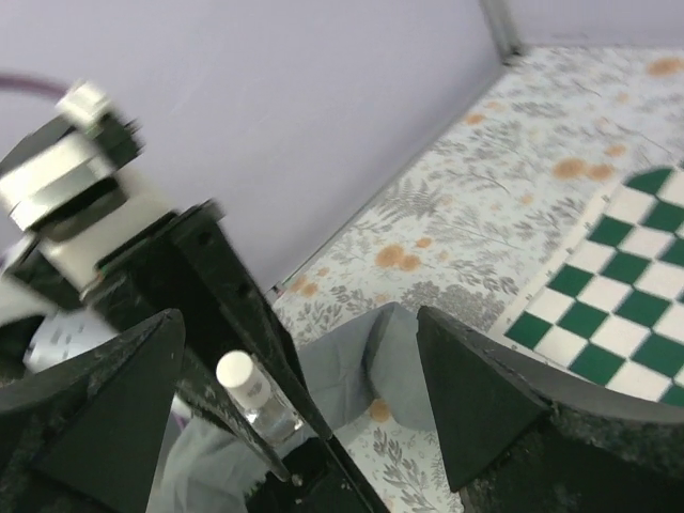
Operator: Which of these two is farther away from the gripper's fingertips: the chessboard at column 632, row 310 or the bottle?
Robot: chessboard
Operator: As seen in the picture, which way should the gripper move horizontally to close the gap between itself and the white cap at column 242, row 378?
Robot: left
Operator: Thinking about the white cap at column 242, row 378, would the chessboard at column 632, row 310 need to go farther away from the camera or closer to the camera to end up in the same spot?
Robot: closer
